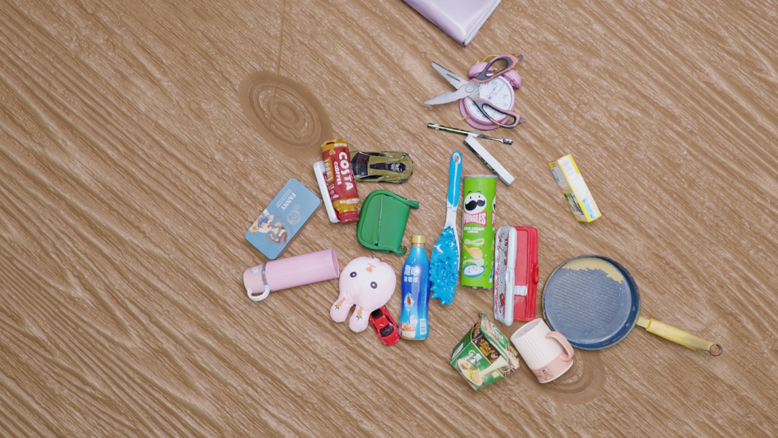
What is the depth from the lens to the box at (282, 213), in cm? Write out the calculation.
Opposite edges: (308, 188), (257, 249)
Actual size across the view ≈ 17.1 cm
Size in pixels = √((308 - 257)² + (249 - 188)²) = 80 px
Focal length ≈ 560 px
Distance = focal length × actual size / size in pixels = 560 × 17.1 / 80 = 119.7 cm
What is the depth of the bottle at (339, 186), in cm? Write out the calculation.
Opposite edges: (331, 140), (350, 222)
Actual size across the view ≈ 17.6 cm
Size in pixels = √((350 - 331)² + (222 - 140)²) = 84 px
Distance = focal length × actual size / size in pixels = 560 × 17.6 / 84 = 117.3 cm
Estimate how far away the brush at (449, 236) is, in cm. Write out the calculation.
Opposite edges: (453, 152), (445, 305)
Actual size across the view ≈ 31.9 cm
Size in pixels = √((453 - 445)² + (305 - 152)²) = 153 px
Distance = focal length × actual size / size in pixels = 560 × 31.9 / 153 = 116.8 cm
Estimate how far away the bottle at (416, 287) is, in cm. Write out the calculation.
Opposite edges: (416, 234), (413, 339)
Actual size across the view ≈ 22.2 cm
Size in pixels = √((416 - 413)² + (339 - 234)²) = 105 px
Distance = focal length × actual size / size in pixels = 560 × 22.2 / 105 = 118.4 cm
